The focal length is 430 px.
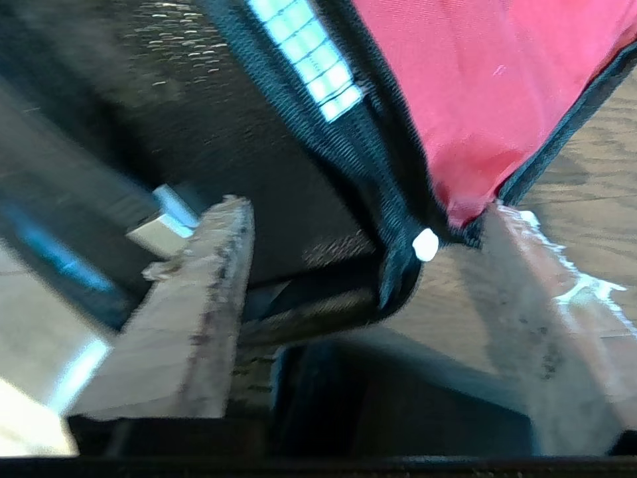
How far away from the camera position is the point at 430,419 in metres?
0.401

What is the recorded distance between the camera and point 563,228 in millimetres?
281

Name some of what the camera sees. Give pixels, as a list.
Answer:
- case [202, 99]

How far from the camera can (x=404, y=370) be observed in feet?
1.480

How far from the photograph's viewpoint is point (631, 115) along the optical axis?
8.86 inches

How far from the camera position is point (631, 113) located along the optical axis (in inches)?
8.84

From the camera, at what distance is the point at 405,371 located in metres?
0.450
